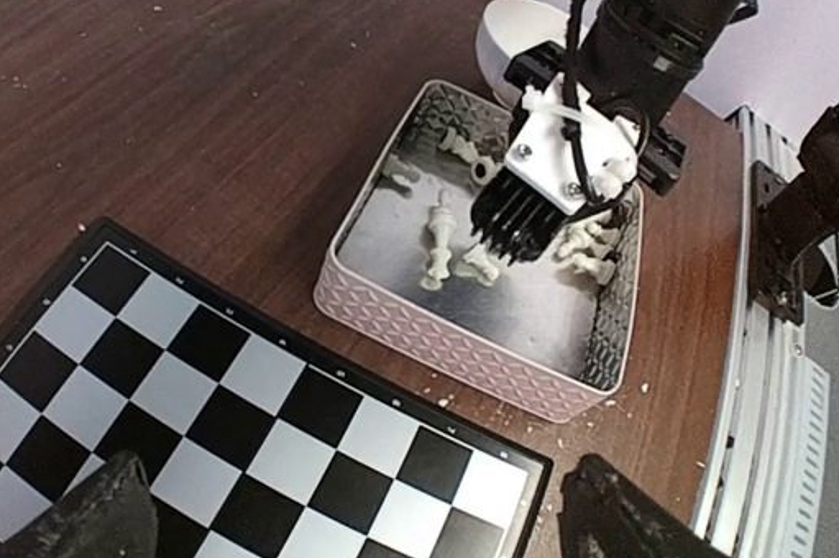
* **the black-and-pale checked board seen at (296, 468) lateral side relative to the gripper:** left
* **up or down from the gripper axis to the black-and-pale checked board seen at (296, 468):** down
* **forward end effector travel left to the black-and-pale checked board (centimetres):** 10.1
